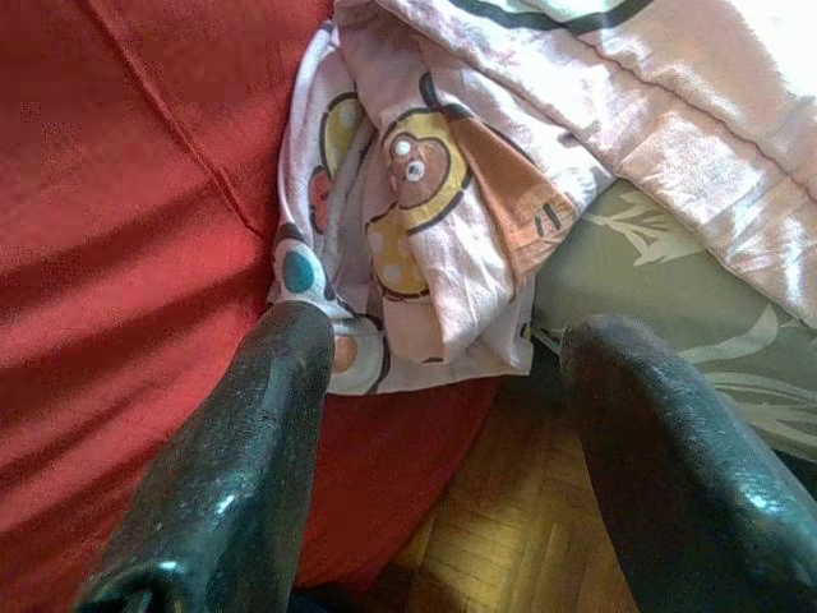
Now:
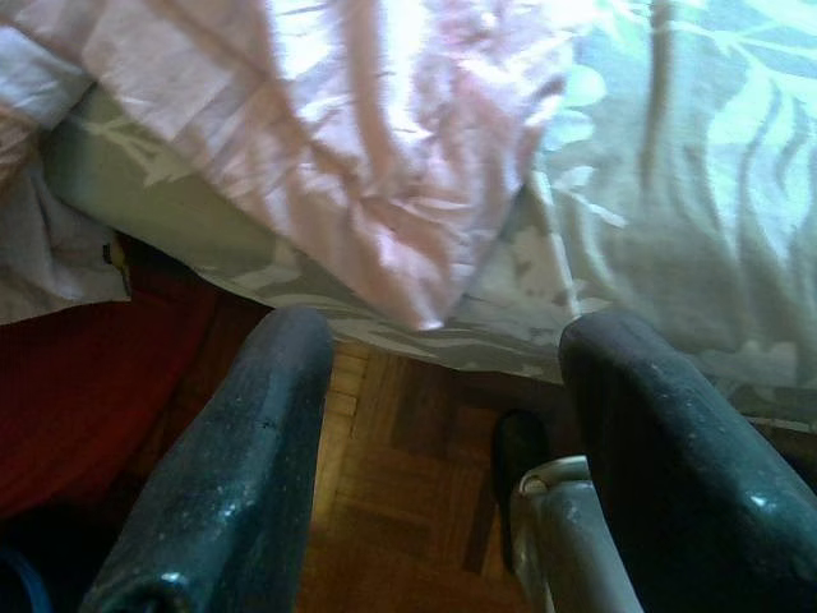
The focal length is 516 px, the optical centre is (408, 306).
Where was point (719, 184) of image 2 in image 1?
out of view
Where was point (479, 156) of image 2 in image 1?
out of view
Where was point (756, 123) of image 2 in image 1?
out of view
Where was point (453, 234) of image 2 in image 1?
out of view
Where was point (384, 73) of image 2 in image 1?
out of view
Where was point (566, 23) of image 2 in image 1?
out of view
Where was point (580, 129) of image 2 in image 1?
out of view
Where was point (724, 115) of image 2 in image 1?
out of view
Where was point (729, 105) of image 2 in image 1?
out of view
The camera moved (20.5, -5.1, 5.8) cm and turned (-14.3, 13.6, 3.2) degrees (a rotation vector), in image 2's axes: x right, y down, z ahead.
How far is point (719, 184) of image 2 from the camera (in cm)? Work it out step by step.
In image 1: out of view, so can't triangulate
Depth by eye ≈ 23.6 cm
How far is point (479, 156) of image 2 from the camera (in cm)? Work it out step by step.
In image 1: out of view, so can't triangulate
Depth by eye ≈ 22.6 cm
